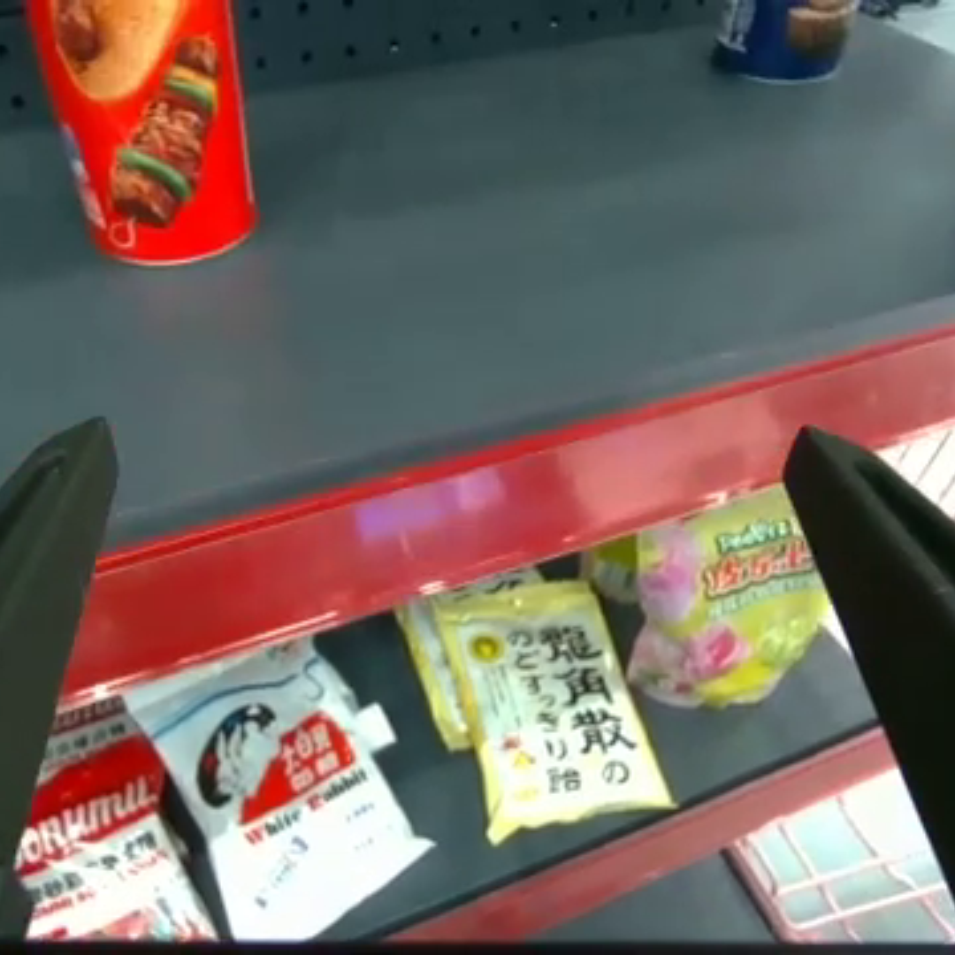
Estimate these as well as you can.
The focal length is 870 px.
approx. length of the snack packets at pixel 550,704: 18.4 cm
the snack packets at pixel 550,704 breadth: 12.2 cm
